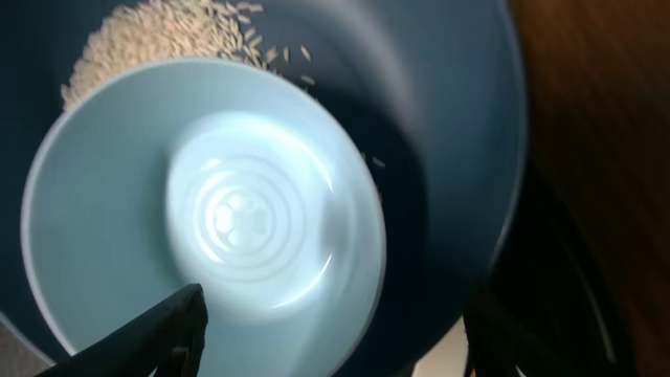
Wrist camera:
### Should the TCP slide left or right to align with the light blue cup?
Left

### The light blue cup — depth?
14.9 centimetres

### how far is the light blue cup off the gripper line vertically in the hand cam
1.0 centimetres up

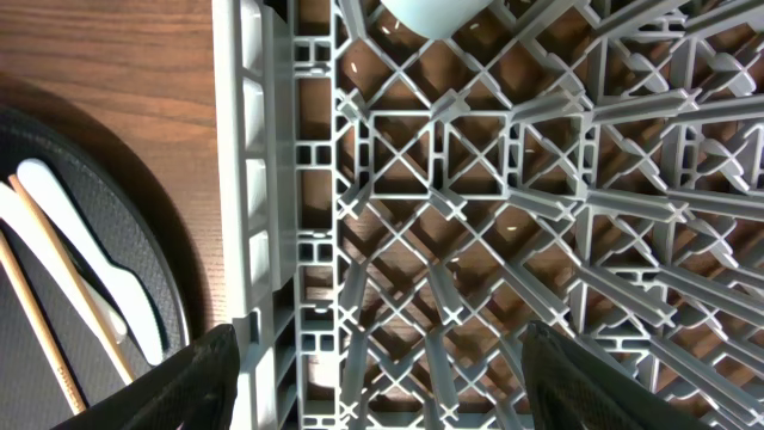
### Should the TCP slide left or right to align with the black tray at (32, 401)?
Left

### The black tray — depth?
30.7 centimetres

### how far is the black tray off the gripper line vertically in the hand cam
19.3 centimetres down

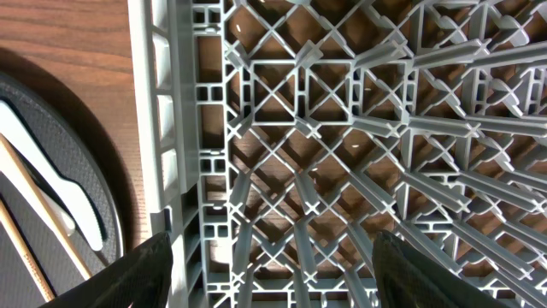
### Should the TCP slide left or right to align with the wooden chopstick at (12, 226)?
Left

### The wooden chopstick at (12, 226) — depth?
28.8 centimetres

